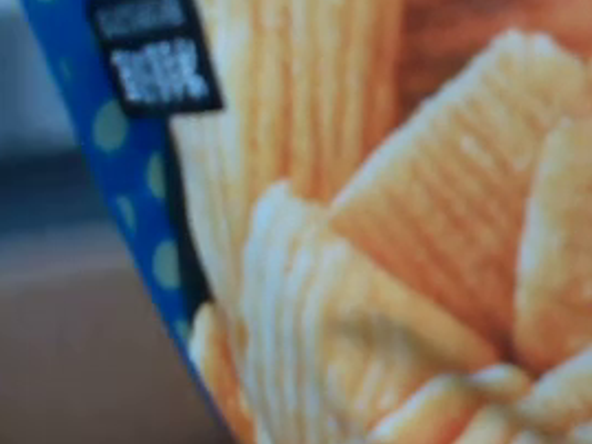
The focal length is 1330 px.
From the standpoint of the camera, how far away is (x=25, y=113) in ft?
1.485

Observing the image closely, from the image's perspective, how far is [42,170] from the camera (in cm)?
43.3

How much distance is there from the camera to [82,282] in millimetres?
352

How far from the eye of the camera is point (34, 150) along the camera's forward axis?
0.439 metres

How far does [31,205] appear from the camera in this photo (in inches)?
16.48
